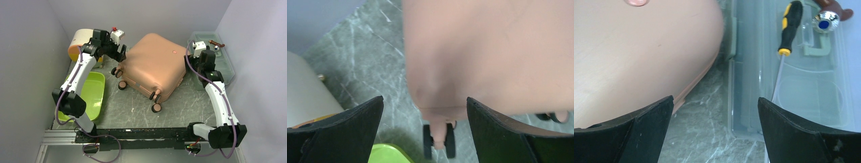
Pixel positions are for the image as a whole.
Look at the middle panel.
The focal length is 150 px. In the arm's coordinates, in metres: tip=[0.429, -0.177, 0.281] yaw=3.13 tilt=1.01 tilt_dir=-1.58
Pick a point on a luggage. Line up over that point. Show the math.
Luggage: at (490, 51)
Spot straight below the gripper: (425, 99)
Offset right in the image: about 0.085 m
Offset up in the image: about 0.065 m
Image right, in the arm's axes = (cos(yaw), sin(yaw)) = (cos(3.13), sin(3.13)) = (-1.000, 0.012)
Image up, in the arm's axes = (-sin(yaw), cos(yaw)) = (-0.012, -1.000)
Move = offset right * image right + offset up * image up = 0.085 * (-1.000, 0.012) + 0.065 * (-0.012, -1.000) = (-0.086, -0.064) m
Target = tip + move = (0.429, -0.177) + (-0.086, -0.064) = (0.343, -0.241) m
Length of the move = sqrt((-0.086)^2 + (-0.064)^2) = 0.107 m
Lined up already (within 0.02 m)? 0.107 >= 0.02, so no
